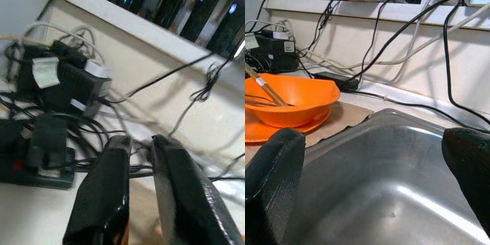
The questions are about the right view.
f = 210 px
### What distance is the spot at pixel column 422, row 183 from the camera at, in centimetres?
46.4

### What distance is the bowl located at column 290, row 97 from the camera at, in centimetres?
42.5

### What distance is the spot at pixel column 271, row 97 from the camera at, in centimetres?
38.1

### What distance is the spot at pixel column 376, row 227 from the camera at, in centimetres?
40.7

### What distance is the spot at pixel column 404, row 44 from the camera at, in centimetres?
52.2

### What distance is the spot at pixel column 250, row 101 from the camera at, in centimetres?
30.5

